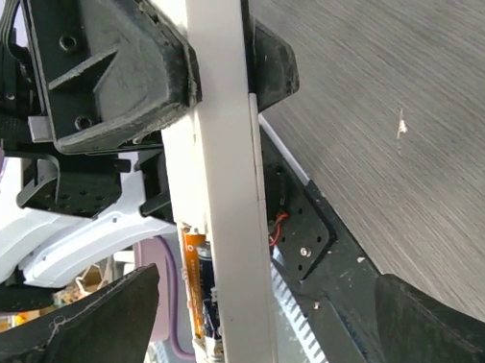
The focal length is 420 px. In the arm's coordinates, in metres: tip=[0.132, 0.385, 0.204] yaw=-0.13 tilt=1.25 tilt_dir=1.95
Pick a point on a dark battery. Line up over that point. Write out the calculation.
Dark battery: at (204, 250)
Spot straight below the gripper: (264, 278)
Gap right in the picture: about 0.007 m, ignoring height (the point only appears left of the landing spot because of the viewpoint)
Gap up in the picture: about 0.009 m
Picture right, in the arm's axes = (cos(yaw), sin(yaw)) = (cos(-0.13), sin(-0.13)) = (0.992, -0.130)
Picture up, in the arm's axes = (-sin(yaw), cos(yaw)) = (0.130, 0.992)
Move = gap right * picture right + gap up * picture up = 0.007 * (0.992, -0.130) + 0.009 * (0.130, 0.992) = (0.008, 0.008) m
Target = tip + move = (0.132, 0.385) + (0.008, 0.008) = (0.140, 0.393) m
Distance to move = sqrt(0.008^2 + 0.008^2) = 0.011 m
Lined up to begin with (within 0.02 m)? 0.011 < 0.02, so yes
